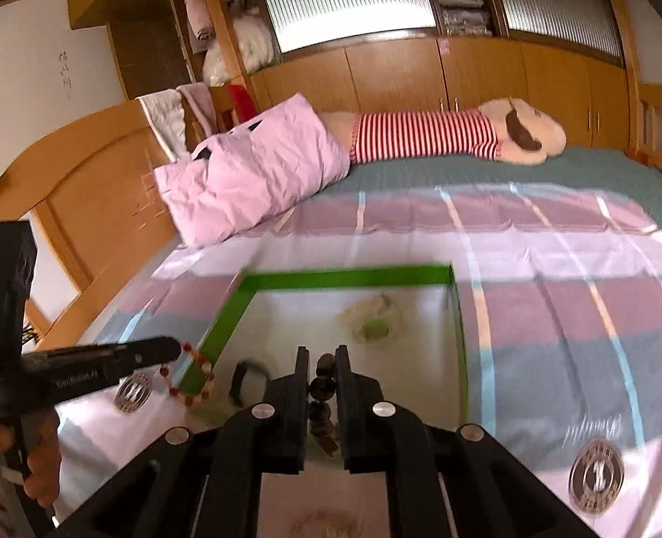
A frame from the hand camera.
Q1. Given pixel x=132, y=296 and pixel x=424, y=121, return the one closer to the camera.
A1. pixel x=132, y=296

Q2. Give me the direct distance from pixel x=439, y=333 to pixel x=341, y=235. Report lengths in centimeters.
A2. 30.9

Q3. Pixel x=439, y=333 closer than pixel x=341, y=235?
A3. yes

